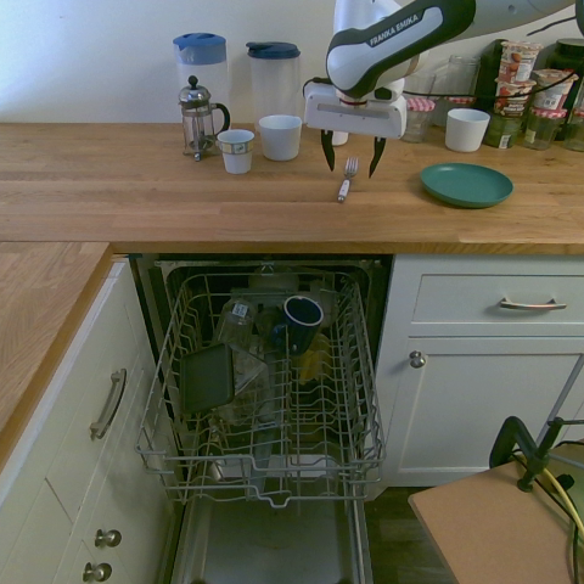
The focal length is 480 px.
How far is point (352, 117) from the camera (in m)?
0.939
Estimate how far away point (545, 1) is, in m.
0.550
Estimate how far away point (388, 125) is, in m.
0.921
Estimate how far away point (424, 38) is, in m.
0.637
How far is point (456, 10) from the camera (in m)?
0.594
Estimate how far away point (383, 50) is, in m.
0.684
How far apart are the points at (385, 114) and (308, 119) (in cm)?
15.7
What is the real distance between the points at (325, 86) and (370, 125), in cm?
11.4
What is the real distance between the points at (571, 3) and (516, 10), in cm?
5.8
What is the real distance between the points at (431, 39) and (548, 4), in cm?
13.5
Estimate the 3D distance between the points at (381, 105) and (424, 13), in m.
0.268
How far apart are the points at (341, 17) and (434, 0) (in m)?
0.240
